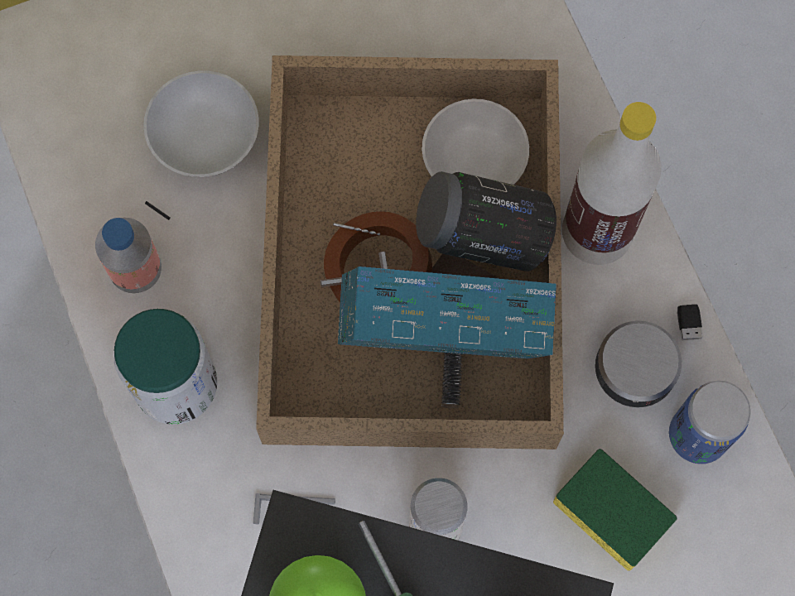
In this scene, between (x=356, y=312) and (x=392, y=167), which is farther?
(x=392, y=167)

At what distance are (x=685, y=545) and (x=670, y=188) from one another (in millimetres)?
908

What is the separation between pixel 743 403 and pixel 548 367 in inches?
7.64

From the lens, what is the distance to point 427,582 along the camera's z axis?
1294 millimetres

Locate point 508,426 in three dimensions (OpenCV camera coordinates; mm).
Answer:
(109, 126, 1550)

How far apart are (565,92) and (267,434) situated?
50.4 cm

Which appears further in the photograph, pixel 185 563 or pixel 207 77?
pixel 207 77

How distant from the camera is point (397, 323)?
4.926 ft

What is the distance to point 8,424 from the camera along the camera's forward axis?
7.488 feet

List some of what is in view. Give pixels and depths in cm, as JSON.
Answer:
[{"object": "plug", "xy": [690, 322], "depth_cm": 164.7}, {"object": "can", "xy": [638, 363], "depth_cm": 161.0}]

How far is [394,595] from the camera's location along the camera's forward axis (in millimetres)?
1279

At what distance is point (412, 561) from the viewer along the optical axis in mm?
1299

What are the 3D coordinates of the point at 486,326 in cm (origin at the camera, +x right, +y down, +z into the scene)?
(8.5, 2.7, 152.2)

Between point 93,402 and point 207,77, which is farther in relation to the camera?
point 93,402

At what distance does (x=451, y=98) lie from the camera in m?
1.73

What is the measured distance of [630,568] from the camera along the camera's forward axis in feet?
5.13

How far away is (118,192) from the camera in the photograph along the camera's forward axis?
1.70 m

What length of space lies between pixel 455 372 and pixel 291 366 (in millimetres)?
170
